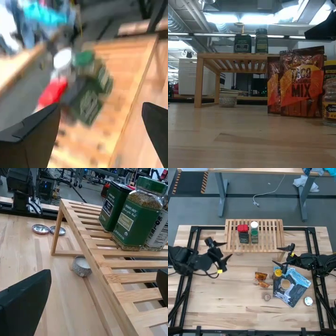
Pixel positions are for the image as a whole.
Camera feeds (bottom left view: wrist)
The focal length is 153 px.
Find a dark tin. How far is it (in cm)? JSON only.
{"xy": [115, 198], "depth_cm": 26.5}
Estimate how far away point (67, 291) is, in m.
0.363
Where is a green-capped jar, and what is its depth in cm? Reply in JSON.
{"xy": [141, 207], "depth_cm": 21.1}
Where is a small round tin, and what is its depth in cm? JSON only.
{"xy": [81, 265], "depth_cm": 40.6}
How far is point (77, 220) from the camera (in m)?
0.296
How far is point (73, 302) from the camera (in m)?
0.342
